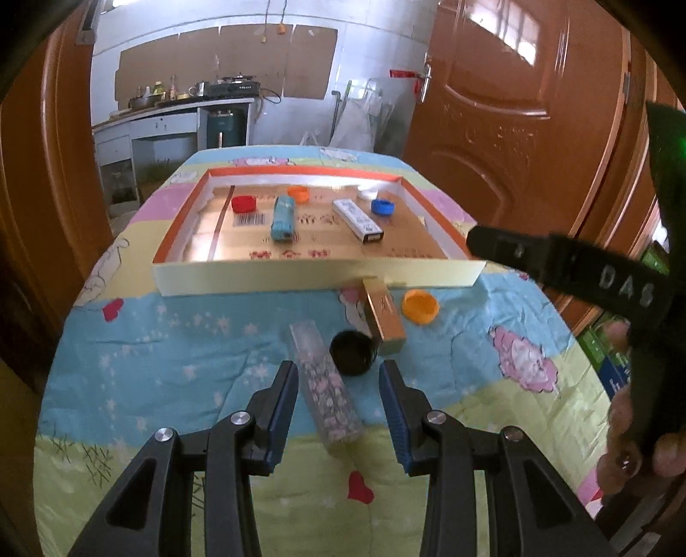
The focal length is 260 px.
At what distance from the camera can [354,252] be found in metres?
0.257

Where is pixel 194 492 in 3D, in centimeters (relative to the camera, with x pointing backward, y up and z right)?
(-9.2, -9.9, -7.5)

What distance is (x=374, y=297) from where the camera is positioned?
0.194m

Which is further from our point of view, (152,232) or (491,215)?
(491,215)

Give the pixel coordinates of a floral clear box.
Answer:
(325, 385)

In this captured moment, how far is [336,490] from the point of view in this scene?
111mm

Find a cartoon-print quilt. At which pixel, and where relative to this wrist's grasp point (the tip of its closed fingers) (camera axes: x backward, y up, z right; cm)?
(171,355), offset (-1.5, -0.2, -11.2)

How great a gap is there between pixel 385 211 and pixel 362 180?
0.096m

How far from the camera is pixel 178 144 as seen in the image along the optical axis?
138.2 cm

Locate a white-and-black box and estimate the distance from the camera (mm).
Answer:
(358, 220), 278 mm

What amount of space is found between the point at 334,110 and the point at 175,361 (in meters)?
2.173

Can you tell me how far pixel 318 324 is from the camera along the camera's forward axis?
0.615 ft

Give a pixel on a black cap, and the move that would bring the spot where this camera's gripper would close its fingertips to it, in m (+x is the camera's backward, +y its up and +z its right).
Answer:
(353, 353), offset (-0.036, 0.000, 0.008)

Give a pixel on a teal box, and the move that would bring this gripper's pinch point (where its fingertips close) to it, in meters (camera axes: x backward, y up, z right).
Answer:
(282, 218), offset (-0.124, 0.117, -0.059)

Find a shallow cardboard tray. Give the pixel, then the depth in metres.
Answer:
(266, 281), 0.193 metres

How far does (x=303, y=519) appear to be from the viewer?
0.096m

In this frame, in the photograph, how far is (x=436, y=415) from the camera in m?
0.077

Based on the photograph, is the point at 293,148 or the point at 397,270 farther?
the point at 293,148

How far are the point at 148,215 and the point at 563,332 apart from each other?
1.771ft

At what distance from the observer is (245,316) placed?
0.595 ft

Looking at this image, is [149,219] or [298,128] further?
[298,128]

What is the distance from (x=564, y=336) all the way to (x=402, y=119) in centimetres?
164.0

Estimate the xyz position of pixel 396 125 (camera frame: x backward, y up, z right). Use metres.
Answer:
(-1.394, 1.116, 0.360)
